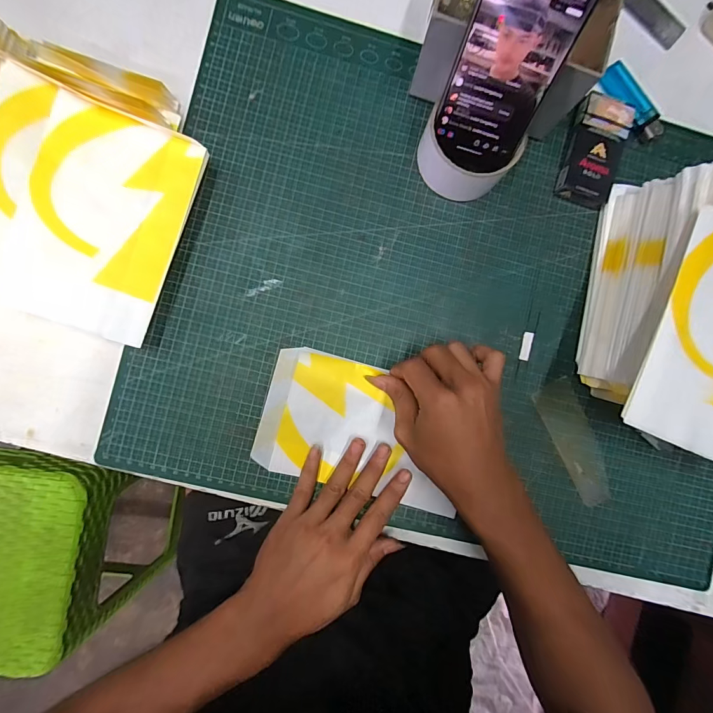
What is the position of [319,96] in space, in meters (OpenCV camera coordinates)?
(-0.034, -0.244, 0.348)

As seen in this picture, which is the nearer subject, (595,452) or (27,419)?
(27,419)

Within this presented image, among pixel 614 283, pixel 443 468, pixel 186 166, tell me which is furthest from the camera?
pixel 614 283

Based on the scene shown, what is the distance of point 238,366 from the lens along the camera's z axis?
1.091ft

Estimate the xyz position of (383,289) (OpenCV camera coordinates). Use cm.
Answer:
(2.5, -6.3, 34.5)

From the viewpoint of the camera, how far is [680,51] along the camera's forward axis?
39.2 centimetres

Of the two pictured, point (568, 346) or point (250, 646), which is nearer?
point (250, 646)

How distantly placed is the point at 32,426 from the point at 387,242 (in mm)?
353

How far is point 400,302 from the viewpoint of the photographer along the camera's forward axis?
34.6 centimetres

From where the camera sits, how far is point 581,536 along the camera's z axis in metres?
0.358

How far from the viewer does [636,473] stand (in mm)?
362

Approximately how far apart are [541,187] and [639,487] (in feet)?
1.015

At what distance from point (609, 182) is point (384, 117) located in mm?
225

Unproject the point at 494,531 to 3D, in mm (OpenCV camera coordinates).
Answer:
(100, 127, 269)

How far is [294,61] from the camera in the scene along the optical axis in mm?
347

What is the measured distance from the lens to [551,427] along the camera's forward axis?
35.4 cm

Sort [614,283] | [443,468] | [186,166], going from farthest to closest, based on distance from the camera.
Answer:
[614,283] → [186,166] → [443,468]

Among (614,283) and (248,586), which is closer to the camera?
(248,586)

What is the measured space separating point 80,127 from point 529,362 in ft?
1.418

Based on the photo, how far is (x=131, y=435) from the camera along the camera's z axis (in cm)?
32.3

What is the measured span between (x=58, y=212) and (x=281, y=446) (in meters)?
0.259

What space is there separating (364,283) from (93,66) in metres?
0.292

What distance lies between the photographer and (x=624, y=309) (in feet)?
1.083
